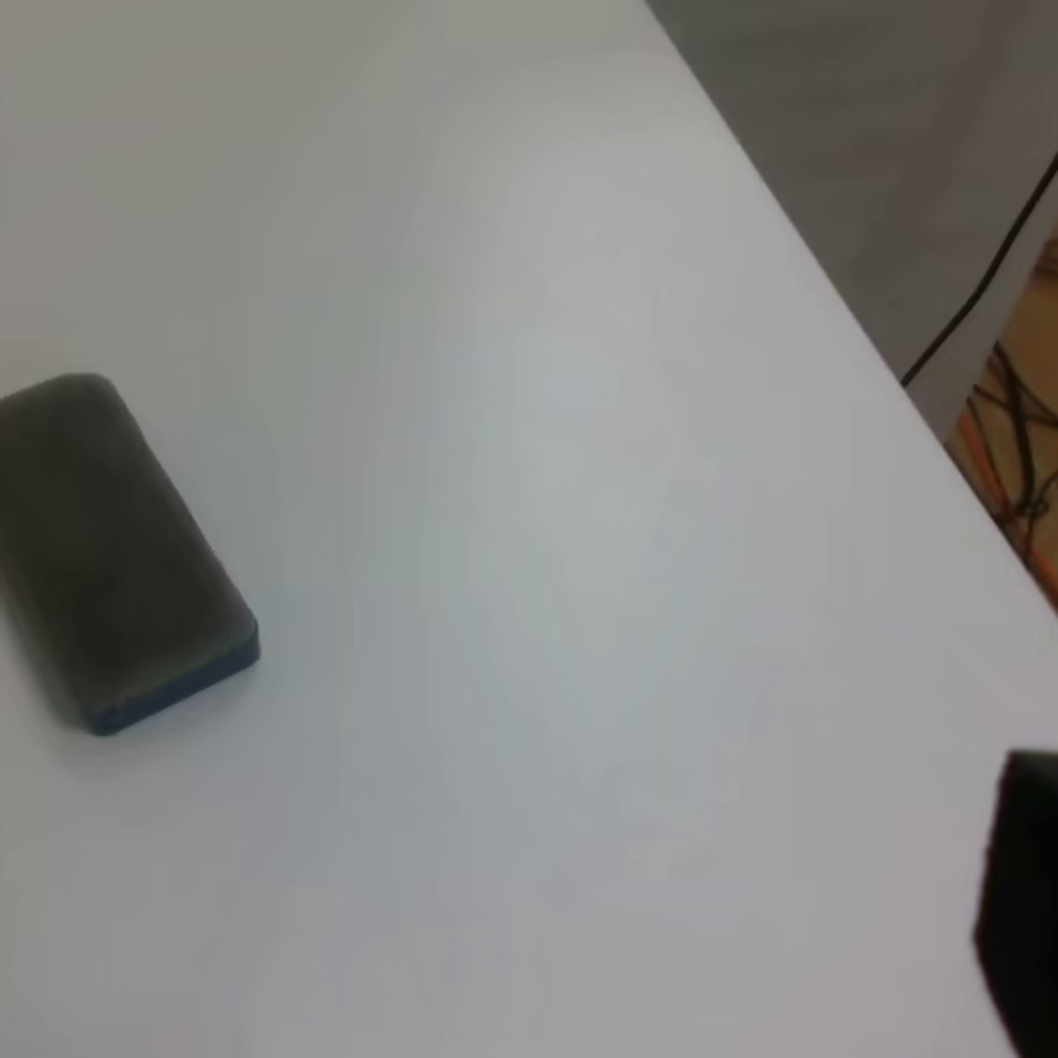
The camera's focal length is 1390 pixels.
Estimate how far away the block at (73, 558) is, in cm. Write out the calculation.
Actual size ≈ 5.0 cm
Endpoints: (1, 597), (183, 500)
Size in the image = sqrt((183 - 1)^2 + (597 - 500)^2) = 206 px
Distance from the camera = focal length * actual size / size in the image = 1390 * 5.0 / 206 = 33.7 cm
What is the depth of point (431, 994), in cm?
30.7
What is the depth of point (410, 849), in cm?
32.2
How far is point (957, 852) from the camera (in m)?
0.33
